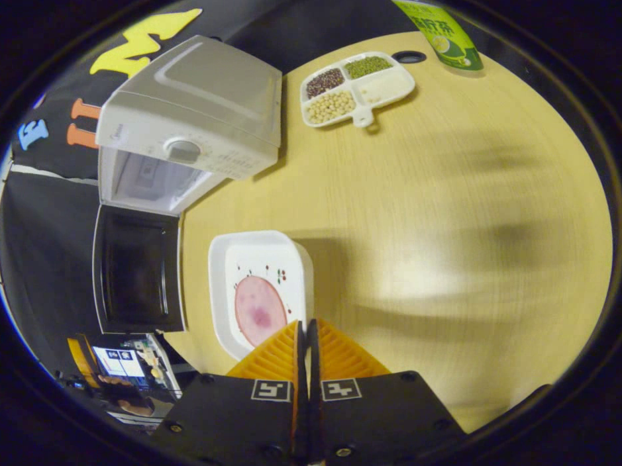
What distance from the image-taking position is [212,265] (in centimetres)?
24.2

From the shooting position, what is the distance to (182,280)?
46.9cm

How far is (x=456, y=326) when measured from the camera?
121 mm

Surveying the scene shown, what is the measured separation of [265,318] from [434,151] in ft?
0.776

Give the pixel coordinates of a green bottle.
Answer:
[437,29]

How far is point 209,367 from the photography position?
36.1cm

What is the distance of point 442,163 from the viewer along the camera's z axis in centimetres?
14.4

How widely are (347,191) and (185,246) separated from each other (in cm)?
45.2

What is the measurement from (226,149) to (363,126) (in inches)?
5.87

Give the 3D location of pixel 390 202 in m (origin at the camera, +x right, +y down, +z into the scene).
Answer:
(0.068, -0.030, 0.173)

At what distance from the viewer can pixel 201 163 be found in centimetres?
22.5

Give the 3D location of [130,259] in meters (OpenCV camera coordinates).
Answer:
(-0.446, 0.070, 0.380)

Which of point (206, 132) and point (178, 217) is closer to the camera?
point (206, 132)

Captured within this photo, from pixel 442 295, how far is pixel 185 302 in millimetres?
551

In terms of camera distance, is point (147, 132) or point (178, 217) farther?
point (178, 217)

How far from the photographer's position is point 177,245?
0.480 meters

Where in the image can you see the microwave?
(192,108)

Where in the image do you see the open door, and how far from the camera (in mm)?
(136,275), 387 mm

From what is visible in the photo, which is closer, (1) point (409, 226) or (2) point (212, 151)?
(1) point (409, 226)

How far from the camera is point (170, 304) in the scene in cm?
43.9

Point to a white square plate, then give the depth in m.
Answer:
[261, 275], 0.204 m
